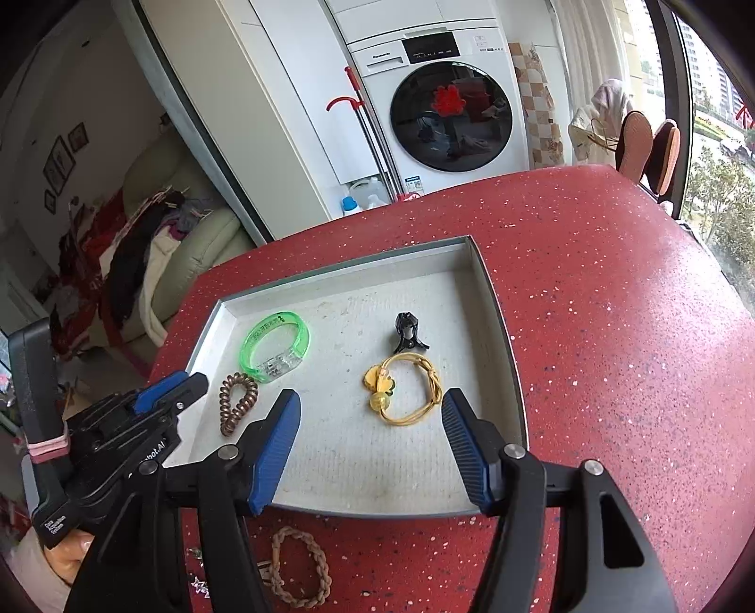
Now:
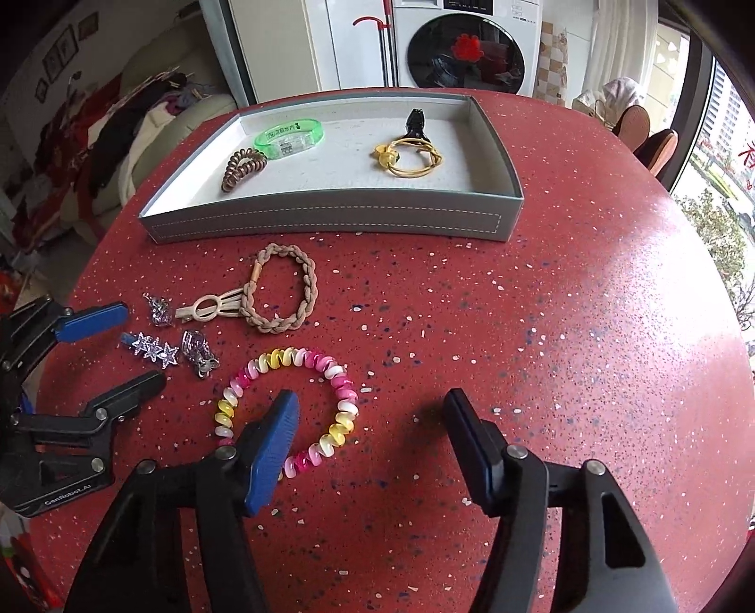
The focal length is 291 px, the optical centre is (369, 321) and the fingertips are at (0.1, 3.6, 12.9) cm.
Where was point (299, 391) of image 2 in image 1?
out of view
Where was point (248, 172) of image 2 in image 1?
[244, 413]
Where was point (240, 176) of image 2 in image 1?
[237, 419]
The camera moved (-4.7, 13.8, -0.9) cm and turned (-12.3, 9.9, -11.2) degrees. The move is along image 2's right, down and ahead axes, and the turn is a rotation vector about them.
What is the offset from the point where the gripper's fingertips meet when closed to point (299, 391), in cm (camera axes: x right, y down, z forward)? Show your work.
In image 1: out of view, so can't triangulate
Depth: about 13.3 cm
Right of the camera = (x - centre x) * depth / focal length = (299 - 369) * 13.3 / 291 = -3.2 cm
Down from the camera = (y - centre y) * depth / focal length = (391 - 321) * 13.3 / 291 = 3.2 cm
Offset = (right, down, depth) - fingertips = (-3.2, 3.2, 13.3) - (0.1, 3.6, 12.9) = (-3.3, -0.4, 0.4) cm
Between the fingers? maybe
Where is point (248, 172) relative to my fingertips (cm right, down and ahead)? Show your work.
In image 1: (244, 413)
Lens distortion: too large to triangulate
Depth: about 21.2 cm
Right of the camera: about -10.4 cm
Down from the camera: about -12.9 cm
Offset = (right, down, depth) - fingertips = (-10.4, -12.9, 21.2) - (0.1, 3.6, 12.9) = (-10.5, -16.5, 8.3) cm
Between the fingers? no
